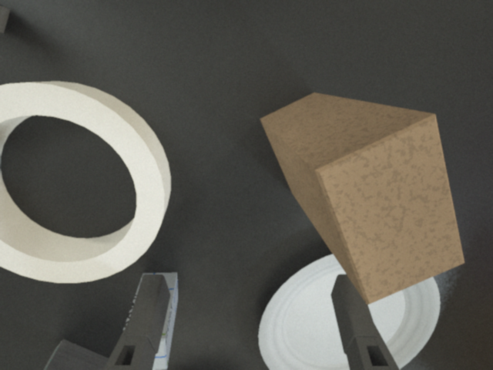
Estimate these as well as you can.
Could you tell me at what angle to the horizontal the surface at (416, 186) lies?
0 degrees

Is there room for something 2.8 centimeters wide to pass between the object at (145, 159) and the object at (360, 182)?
Yes

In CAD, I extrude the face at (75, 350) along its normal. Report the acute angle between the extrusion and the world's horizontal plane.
0 degrees

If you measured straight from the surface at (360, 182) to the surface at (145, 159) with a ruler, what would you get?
10.1 centimeters

